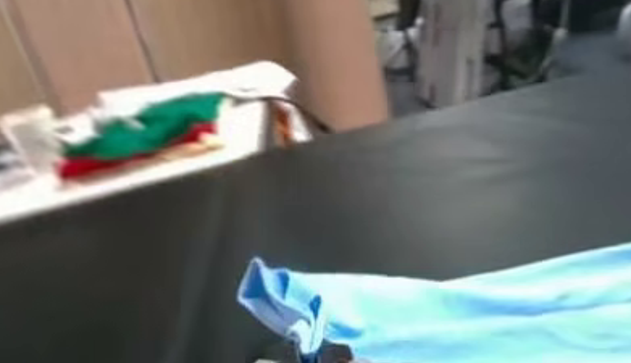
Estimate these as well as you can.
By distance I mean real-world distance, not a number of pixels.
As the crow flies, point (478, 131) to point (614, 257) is 243 mm.
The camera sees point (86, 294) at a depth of 428 mm.
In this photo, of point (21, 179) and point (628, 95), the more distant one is point (21, 179).
